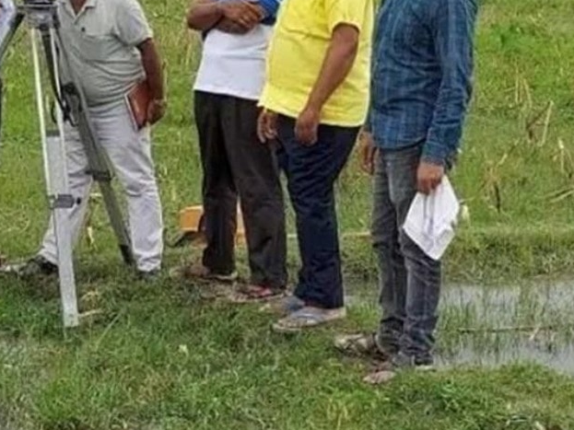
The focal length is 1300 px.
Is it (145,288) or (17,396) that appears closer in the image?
(17,396)

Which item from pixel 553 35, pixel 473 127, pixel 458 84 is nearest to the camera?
pixel 458 84

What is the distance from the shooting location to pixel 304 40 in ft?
16.9

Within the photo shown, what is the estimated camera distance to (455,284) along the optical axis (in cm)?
691

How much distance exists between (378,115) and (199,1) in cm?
122

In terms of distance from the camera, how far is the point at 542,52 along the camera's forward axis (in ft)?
52.7

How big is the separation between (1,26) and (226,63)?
41.2 inches

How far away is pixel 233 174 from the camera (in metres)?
5.80

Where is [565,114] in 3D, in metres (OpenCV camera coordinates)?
(2.61, -0.95, 12.36)

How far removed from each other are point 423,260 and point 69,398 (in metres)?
1.39

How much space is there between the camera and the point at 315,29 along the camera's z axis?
202 inches

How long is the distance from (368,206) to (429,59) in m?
3.57

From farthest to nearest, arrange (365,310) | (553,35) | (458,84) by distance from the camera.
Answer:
1. (553,35)
2. (365,310)
3. (458,84)

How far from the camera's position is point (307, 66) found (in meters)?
5.19

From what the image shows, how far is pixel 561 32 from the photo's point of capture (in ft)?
67.1

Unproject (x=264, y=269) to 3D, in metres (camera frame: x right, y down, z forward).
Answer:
(-0.10, 0.24, 5.85)

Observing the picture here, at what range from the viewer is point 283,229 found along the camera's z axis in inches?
230

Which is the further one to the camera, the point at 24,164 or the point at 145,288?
the point at 24,164

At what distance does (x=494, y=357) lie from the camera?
5.81 metres

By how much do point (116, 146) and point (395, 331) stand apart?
158cm

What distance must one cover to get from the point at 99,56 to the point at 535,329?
2408 mm

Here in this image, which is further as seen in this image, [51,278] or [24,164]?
[24,164]

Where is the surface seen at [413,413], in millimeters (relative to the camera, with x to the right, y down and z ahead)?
(438, 691, 4562)
